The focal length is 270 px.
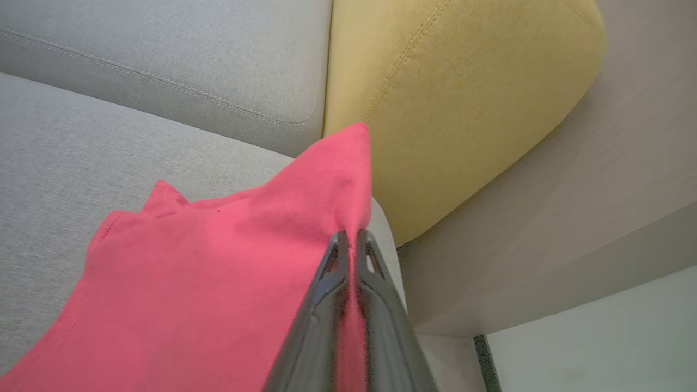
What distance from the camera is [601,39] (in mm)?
331

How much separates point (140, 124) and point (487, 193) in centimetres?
55.2

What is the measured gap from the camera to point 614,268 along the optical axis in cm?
39.0

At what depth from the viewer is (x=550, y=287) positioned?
444 mm

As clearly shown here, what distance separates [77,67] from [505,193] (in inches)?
27.06

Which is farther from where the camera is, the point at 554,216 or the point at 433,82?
the point at 554,216

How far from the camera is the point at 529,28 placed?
0.30 metres

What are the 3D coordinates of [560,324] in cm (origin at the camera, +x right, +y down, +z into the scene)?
(43.0, 21.7, 53.2)

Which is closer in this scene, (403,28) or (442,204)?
(403,28)

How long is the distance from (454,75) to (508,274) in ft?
1.08

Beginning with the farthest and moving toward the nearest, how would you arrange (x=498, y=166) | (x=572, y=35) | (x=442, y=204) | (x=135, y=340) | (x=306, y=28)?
(x=306, y=28), (x=442, y=204), (x=498, y=166), (x=572, y=35), (x=135, y=340)

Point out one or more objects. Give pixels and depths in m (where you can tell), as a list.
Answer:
- red garment [218, 262]
- sofa seat [81, 152]: 0.241 m

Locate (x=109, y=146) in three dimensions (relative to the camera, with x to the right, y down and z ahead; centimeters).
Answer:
(-23.9, -7.1, 25.9)

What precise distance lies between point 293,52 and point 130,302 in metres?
0.60

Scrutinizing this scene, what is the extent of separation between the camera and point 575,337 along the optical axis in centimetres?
49.9

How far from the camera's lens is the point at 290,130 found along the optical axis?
46.8cm

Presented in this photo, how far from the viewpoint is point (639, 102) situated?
33.5 cm

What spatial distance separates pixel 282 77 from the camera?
1.692 feet
